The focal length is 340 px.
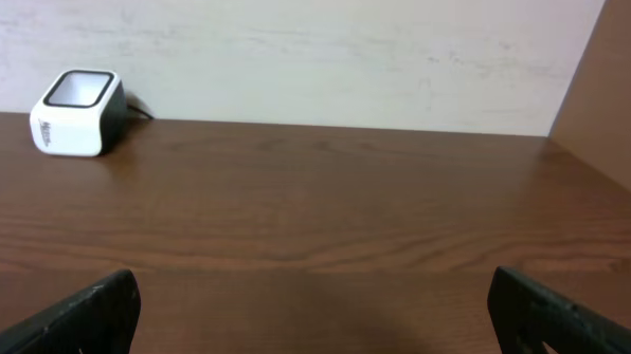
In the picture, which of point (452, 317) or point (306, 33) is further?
point (306, 33)

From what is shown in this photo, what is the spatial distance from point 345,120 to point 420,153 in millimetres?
146

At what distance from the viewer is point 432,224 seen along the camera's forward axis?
399 millimetres

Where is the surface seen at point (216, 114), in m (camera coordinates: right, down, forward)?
(-0.173, -0.109, 0.595)

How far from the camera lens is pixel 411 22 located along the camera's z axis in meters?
0.55

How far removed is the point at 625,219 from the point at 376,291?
0.37 meters

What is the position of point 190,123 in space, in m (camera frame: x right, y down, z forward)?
(-0.217, -0.093, 0.589)

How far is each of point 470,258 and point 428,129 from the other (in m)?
0.34

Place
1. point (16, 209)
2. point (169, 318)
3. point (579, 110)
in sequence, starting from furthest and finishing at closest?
point (579, 110)
point (16, 209)
point (169, 318)

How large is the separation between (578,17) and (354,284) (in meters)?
0.59

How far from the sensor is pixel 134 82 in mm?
554

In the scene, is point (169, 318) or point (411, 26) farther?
point (411, 26)

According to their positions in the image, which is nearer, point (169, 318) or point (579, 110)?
point (169, 318)

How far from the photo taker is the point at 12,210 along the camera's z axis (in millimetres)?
358

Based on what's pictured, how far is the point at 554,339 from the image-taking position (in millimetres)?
73

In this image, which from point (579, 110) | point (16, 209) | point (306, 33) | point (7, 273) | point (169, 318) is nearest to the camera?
point (169, 318)

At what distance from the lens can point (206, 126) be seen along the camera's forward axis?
1.908 feet

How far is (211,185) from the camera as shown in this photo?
1.413 feet

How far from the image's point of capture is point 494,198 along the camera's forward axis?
46.0 cm

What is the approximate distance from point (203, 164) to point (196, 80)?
172mm

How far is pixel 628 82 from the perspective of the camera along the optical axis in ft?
1.72

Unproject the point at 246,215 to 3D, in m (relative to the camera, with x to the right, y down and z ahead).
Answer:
(-0.078, 0.043, 0.386)

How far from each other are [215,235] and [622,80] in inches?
25.15
